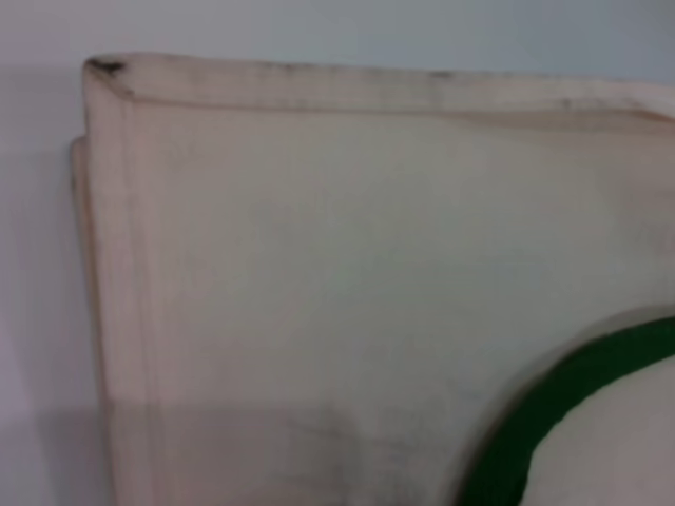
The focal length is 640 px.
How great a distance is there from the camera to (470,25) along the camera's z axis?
13.73 inches

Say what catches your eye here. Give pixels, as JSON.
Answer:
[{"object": "handle", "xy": [560, 400]}]

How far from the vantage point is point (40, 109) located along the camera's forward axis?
0.852 ft

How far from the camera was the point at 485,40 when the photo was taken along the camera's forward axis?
0.349 meters

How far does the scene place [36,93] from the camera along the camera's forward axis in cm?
26.0

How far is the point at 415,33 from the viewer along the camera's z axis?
0.333 metres

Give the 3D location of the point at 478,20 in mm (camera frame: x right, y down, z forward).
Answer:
(80, -128, 352)

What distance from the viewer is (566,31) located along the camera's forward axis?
37.5 centimetres

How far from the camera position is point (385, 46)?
1.062 feet

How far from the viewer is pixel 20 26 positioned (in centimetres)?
26.3

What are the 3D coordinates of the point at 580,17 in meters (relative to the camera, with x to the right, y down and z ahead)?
(0.147, -0.141, 0.383)
